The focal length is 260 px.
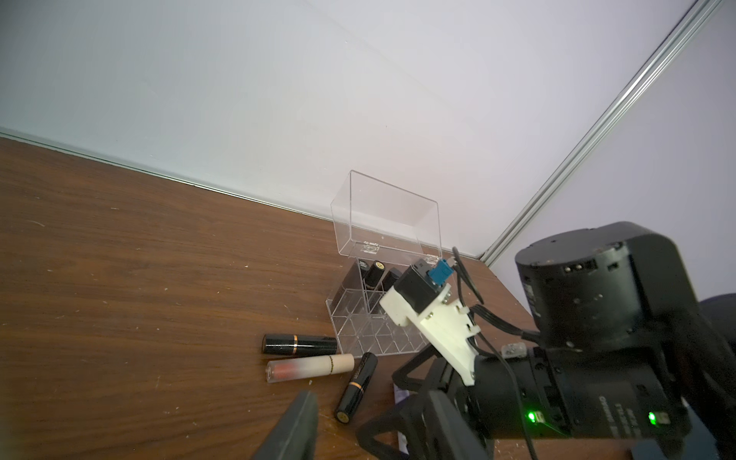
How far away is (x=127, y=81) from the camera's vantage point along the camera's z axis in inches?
14.03

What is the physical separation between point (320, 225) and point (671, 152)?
762 mm

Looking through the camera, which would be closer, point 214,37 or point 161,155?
point 214,37

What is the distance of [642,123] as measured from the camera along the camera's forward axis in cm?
60.2

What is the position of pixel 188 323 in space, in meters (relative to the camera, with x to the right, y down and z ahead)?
(-0.181, 0.069, 0.259)

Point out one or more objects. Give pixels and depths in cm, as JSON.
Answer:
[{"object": "loose lipsticks", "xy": [310, 368], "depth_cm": 26.8}]

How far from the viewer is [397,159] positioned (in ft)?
1.83

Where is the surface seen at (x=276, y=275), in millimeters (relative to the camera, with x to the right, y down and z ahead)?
(-131, 34, 367)

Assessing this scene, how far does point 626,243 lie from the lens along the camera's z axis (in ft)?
0.44

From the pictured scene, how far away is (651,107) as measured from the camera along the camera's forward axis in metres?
0.59

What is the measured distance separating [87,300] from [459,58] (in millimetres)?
607

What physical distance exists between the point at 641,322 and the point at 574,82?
66.2 cm

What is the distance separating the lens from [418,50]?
1.445ft

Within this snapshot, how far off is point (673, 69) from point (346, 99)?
0.73 meters

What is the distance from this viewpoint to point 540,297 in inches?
5.99

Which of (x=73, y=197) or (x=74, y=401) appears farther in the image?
(x=73, y=197)

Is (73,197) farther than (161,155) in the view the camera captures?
No

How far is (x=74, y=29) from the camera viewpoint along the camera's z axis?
315 millimetres
